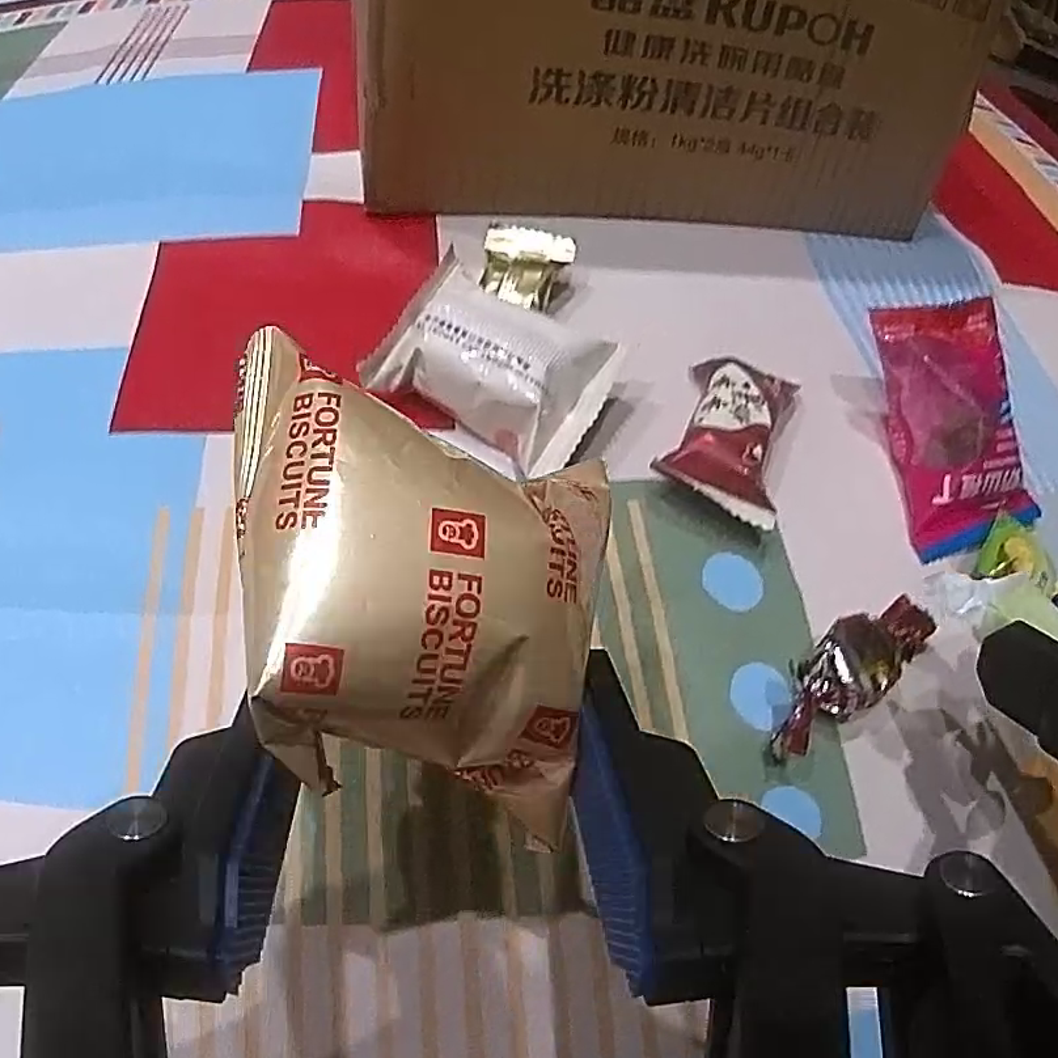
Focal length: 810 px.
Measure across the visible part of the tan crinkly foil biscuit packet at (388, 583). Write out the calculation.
True size ≈ 4.6 cm
Endpoints: (239, 562), (590, 612)
Size in the image = √((590 - 239)² + (612 - 562)²) = 355 px
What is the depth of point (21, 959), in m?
0.061
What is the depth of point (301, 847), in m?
0.150
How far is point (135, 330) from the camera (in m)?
0.239
